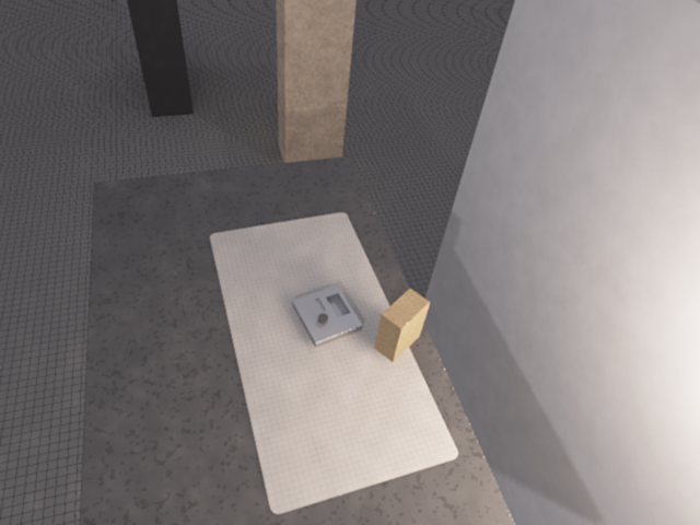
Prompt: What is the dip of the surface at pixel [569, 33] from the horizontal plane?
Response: 90°.

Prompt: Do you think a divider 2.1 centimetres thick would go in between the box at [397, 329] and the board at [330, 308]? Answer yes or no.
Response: Yes.

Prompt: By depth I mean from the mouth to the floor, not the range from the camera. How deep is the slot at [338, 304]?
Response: 1.3 centimetres.

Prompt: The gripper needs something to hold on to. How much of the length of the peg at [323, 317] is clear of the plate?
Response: 0.7 centimetres.

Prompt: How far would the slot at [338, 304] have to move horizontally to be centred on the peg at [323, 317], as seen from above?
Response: 4.4 centimetres.

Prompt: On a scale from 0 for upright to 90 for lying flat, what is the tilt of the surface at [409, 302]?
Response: 90°.

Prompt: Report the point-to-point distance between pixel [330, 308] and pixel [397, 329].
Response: 16.0 centimetres.

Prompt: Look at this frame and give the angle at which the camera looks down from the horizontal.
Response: 48°.

